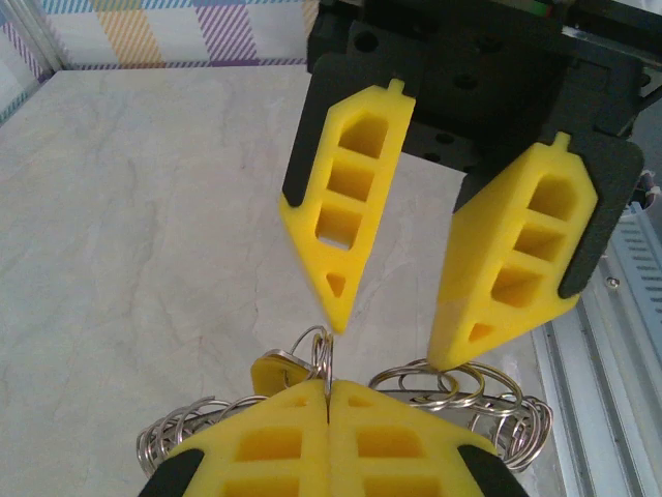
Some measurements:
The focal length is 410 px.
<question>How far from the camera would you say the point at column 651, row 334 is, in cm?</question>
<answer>Close to 32.2 centimetres.</answer>
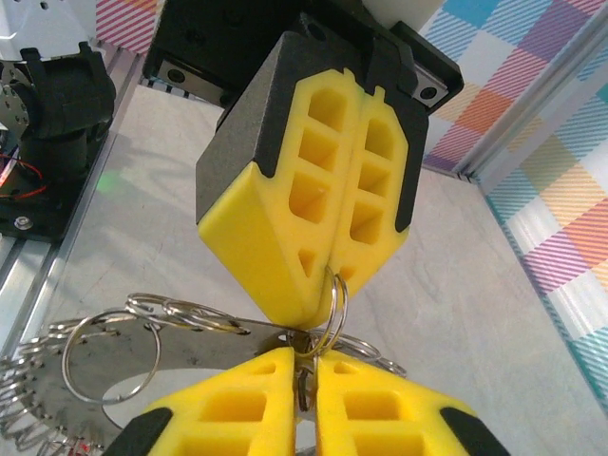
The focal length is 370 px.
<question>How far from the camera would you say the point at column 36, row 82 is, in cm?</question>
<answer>Close to 30.2 centimetres.</answer>
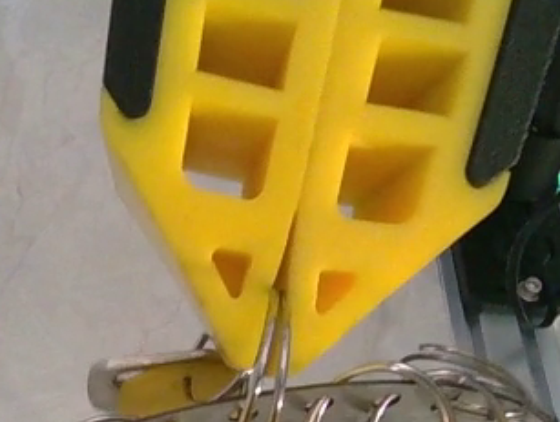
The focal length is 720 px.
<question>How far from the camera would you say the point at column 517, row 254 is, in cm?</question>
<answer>Close to 40.2 centimetres.</answer>
